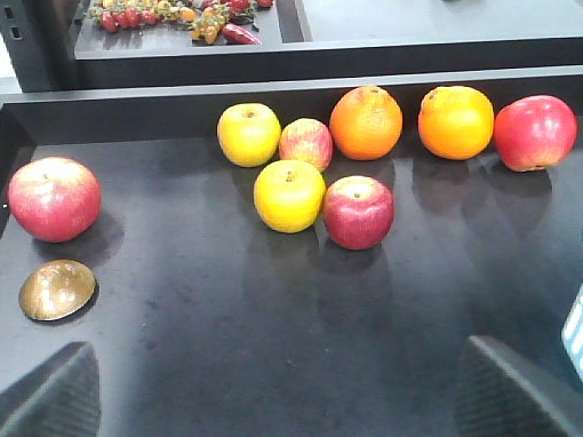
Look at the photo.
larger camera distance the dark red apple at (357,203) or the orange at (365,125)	orange
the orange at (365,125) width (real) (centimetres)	9
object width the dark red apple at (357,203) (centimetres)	8
